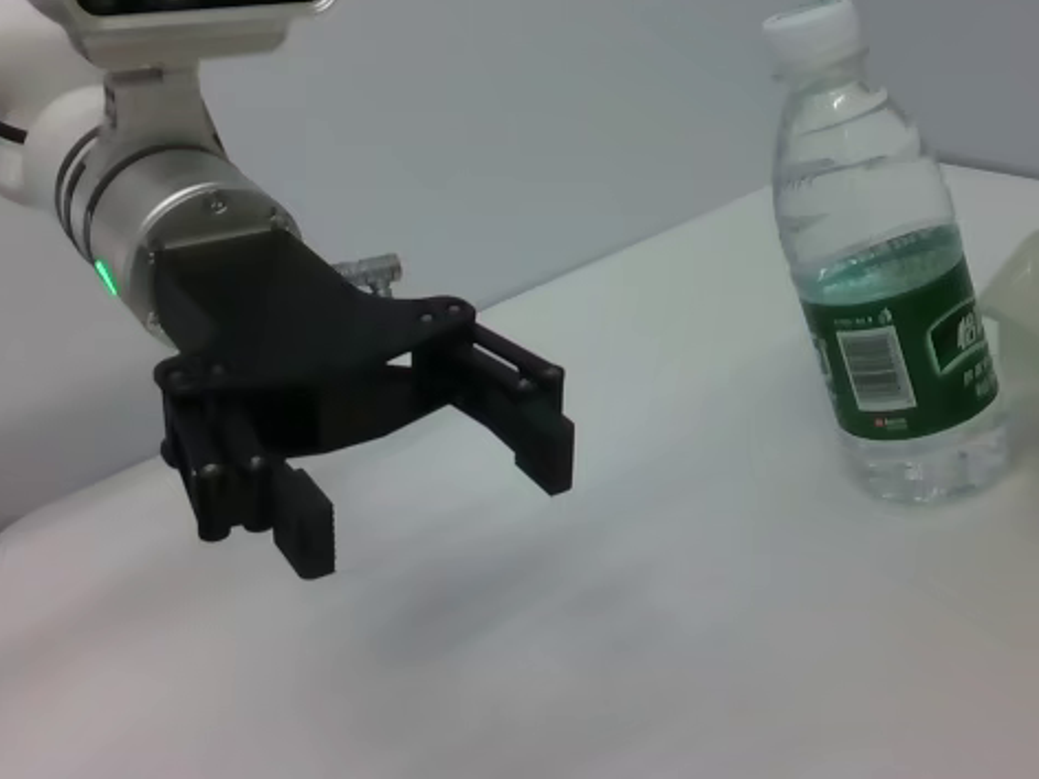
For the bottle, the width is 58 mm.
The longest measurement of the bottle is around 179 mm.
The distance from the camera to the bottle is 449 mm.
